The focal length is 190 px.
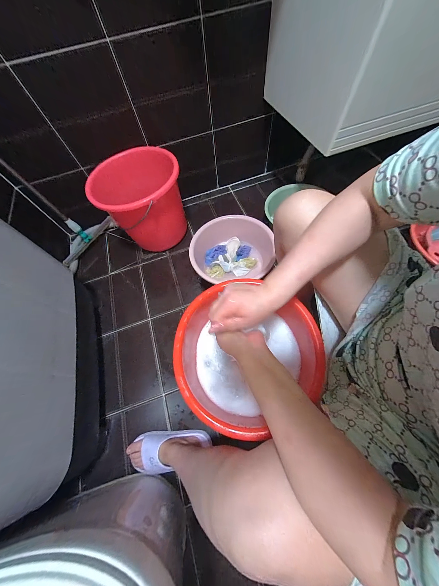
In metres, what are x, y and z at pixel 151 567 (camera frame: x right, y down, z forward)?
(-0.093, 0.377, 0.260)

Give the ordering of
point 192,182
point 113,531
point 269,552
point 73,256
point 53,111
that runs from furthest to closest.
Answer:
point 192,182, point 73,256, point 53,111, point 113,531, point 269,552

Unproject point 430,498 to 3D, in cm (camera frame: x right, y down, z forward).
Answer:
(26.0, 25.3, 23.4)

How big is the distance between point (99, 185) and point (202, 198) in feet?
1.712

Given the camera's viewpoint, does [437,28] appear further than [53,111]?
No

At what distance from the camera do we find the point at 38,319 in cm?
57.6

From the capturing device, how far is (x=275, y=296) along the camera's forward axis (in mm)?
310

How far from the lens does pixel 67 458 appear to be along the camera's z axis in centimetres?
47.7

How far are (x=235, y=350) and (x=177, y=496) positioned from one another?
60.5cm

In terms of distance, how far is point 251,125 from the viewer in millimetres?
919

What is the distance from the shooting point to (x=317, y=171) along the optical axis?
1.050 m

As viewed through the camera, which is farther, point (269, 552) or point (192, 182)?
point (192, 182)

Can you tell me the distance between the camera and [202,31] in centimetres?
65.1

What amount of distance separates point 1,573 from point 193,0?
1.348 metres

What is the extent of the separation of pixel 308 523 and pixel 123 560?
0.805 feet

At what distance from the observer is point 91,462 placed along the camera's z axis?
598 millimetres

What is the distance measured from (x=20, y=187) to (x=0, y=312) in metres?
0.647

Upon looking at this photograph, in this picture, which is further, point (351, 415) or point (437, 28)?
point (437, 28)

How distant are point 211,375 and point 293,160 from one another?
4.136ft

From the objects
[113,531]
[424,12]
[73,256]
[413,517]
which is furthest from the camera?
[73,256]

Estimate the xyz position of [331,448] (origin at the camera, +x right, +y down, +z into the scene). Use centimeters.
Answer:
(12.4, 17.3, 21.1)

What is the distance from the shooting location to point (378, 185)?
256 millimetres

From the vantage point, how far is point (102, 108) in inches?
29.02
